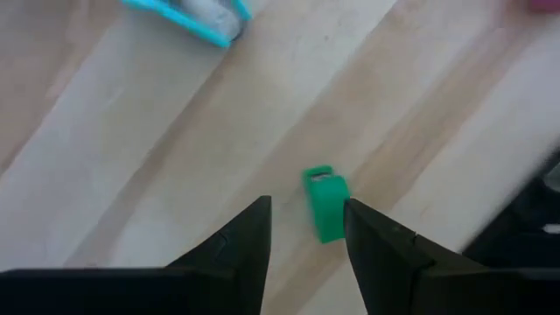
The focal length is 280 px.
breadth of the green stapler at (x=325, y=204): 0.020 meters.
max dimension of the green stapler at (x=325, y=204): 0.038 meters.
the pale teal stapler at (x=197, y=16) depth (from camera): 0.116 meters.
